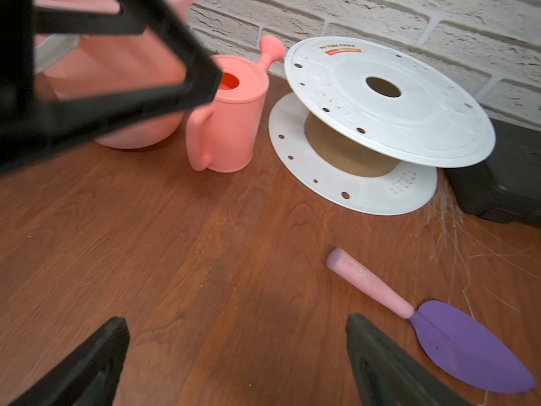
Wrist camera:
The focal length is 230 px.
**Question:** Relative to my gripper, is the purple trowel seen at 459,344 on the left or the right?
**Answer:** right

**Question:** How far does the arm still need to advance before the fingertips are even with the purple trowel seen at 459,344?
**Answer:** 94 mm

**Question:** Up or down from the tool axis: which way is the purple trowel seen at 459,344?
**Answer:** down

